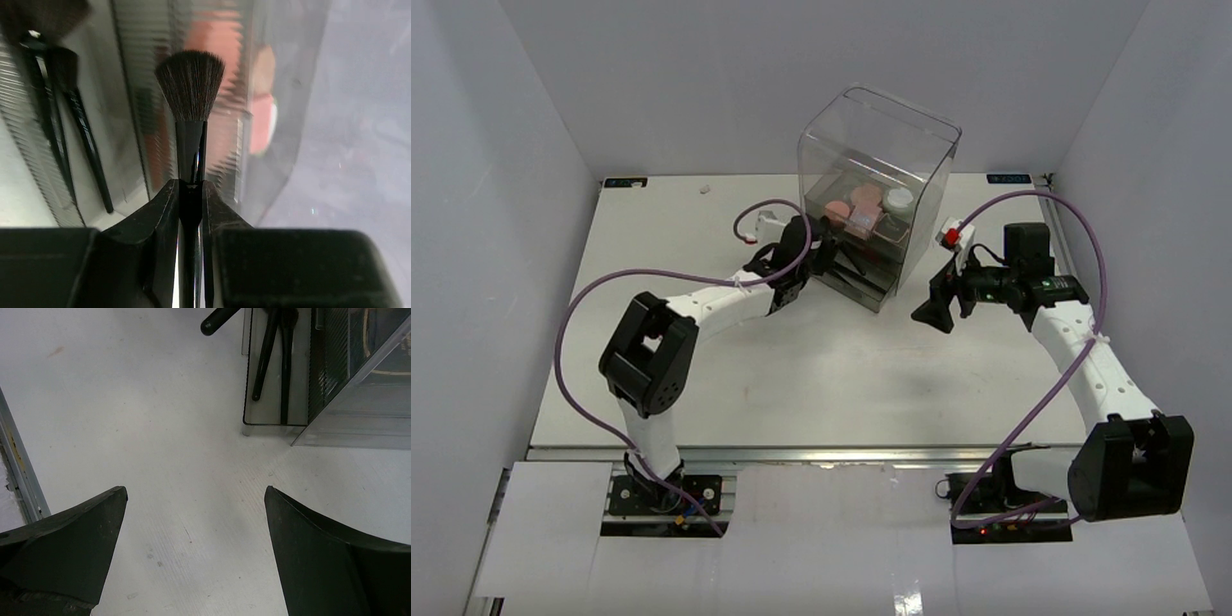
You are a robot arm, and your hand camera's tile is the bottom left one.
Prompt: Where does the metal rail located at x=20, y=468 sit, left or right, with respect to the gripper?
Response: left

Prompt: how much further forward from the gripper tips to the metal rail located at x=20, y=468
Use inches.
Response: approximately 5.7 in

